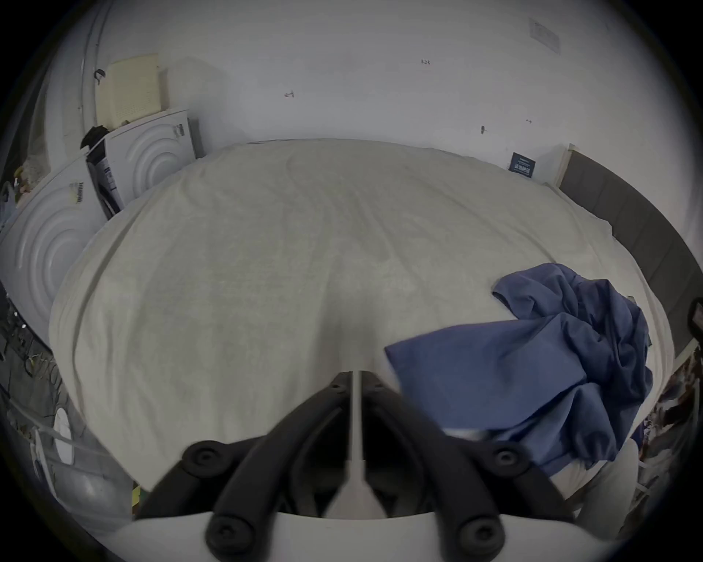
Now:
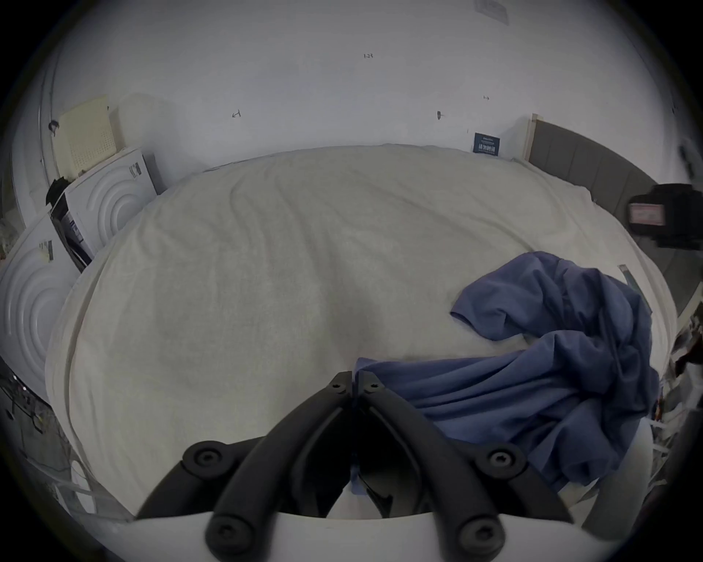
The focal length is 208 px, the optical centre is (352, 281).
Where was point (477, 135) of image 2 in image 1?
[515, 155]
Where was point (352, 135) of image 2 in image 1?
[398, 133]
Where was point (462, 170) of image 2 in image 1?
[500, 184]
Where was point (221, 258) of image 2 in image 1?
[286, 217]
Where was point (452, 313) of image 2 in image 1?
[493, 293]
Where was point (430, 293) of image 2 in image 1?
[475, 275]
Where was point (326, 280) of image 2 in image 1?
[391, 250]
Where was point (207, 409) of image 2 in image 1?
[271, 346]
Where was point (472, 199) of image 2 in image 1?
[508, 211]
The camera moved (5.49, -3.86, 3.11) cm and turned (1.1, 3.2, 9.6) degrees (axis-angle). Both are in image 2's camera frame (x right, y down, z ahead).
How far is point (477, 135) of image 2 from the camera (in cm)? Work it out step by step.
In image 1: (515, 155)
Lens distortion: too large to triangulate
Depth by eye ~ 79.2 cm
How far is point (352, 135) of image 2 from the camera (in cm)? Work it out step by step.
In image 1: (398, 133)
Lens distortion: too large to triangulate
Depth by eye ~ 82.3 cm
